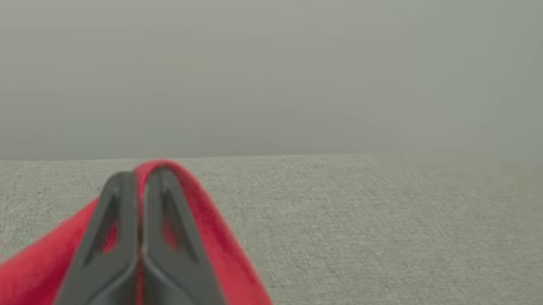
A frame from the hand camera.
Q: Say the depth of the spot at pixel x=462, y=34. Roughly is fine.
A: Approximately 60 centimeters
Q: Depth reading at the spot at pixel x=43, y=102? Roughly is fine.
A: Approximately 54 centimeters
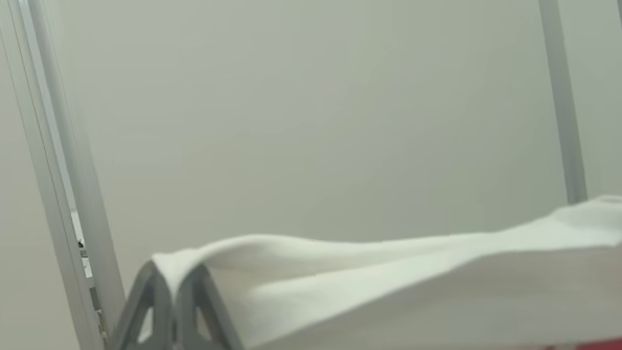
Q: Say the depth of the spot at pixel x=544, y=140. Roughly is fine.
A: Approximately 105 centimeters
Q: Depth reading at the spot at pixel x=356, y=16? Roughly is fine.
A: Approximately 93 centimeters
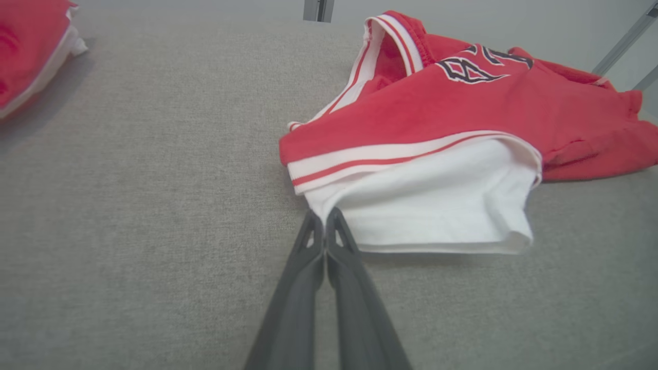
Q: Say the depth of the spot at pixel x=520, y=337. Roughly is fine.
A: Approximately 13 centimeters
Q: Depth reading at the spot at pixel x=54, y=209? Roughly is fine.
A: Approximately 13 centimeters
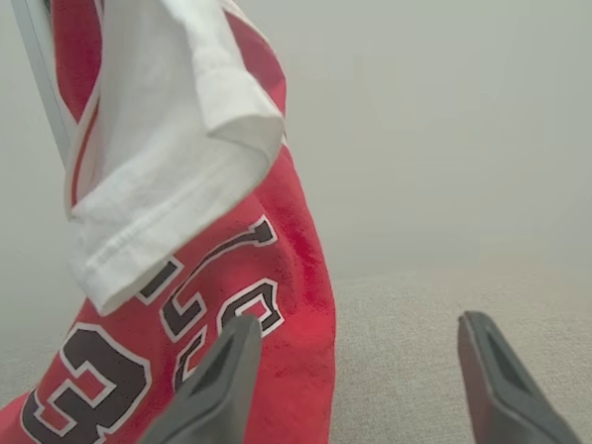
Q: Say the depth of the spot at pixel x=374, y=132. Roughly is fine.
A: Approximately 77 centimeters
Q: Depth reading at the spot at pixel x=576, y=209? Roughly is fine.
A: Approximately 80 centimeters
